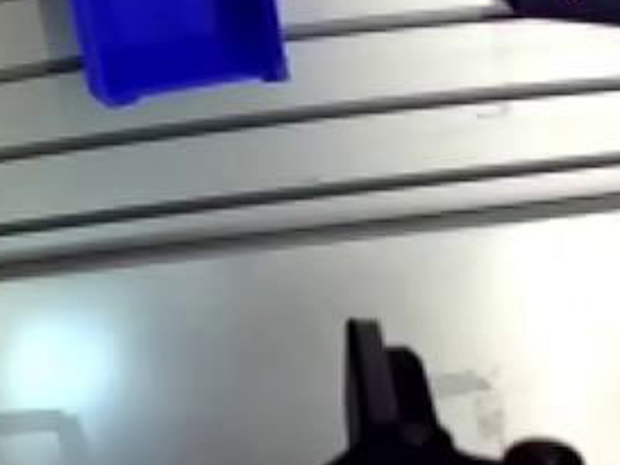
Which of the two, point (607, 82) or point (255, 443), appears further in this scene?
point (255, 443)

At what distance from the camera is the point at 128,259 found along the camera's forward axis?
543 millimetres

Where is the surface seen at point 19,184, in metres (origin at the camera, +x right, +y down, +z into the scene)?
(-0.182, -0.030, 0.527)

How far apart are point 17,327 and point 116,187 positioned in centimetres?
12.1

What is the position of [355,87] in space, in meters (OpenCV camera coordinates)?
(0.027, -0.086, 0.510)

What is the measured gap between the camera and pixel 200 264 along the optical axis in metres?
0.541

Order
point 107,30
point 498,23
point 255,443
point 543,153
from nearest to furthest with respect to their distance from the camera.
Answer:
point 107,30
point 498,23
point 543,153
point 255,443

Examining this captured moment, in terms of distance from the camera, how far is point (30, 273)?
1.778ft

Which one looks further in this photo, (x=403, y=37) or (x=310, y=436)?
(x=310, y=436)

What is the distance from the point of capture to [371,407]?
0.134m

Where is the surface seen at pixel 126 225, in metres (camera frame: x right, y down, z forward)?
(-0.116, -0.004, 0.543)

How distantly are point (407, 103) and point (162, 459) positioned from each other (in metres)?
0.303

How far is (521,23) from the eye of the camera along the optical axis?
498 mm

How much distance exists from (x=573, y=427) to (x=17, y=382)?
0.399 meters

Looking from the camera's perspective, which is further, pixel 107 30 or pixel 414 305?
pixel 414 305

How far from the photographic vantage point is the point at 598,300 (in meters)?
0.565

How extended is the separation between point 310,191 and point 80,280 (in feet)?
0.512

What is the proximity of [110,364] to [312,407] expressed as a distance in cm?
14.0

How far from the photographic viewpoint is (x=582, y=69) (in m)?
0.509

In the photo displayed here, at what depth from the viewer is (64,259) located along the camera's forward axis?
54.8 cm

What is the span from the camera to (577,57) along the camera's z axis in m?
0.507

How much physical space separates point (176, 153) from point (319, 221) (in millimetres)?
99

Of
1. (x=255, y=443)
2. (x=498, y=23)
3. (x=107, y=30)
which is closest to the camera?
(x=107, y=30)
